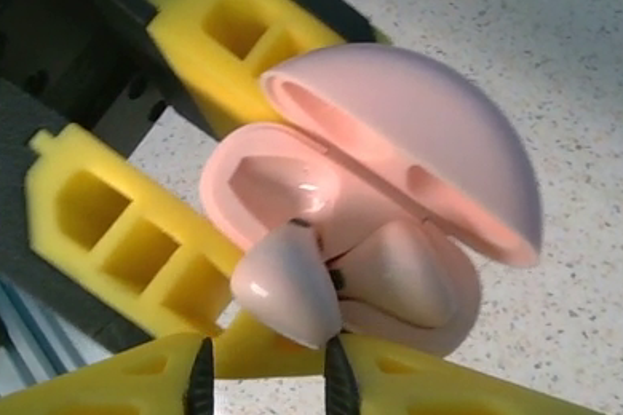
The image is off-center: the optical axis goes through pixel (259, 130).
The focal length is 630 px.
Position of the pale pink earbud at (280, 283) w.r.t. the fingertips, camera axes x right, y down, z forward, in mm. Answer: 1, -14, -9
